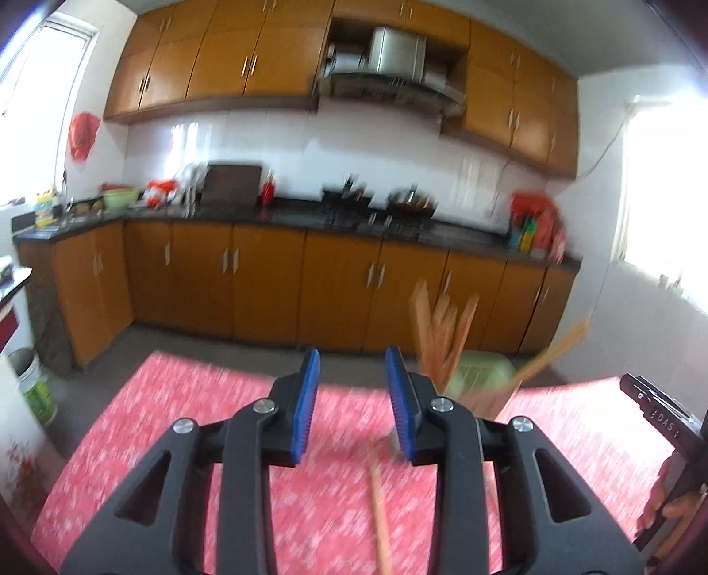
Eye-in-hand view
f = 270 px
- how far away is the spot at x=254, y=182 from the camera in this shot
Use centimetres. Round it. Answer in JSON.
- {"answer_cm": 166}
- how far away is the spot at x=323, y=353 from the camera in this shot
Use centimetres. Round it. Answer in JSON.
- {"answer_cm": 159}
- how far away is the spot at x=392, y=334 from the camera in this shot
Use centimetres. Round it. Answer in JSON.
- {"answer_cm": 157}
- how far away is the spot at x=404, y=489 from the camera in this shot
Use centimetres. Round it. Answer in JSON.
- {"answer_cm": 27}
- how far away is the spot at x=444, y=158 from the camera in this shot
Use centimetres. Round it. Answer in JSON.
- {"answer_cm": 176}
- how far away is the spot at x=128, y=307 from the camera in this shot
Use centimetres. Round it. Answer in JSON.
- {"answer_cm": 133}
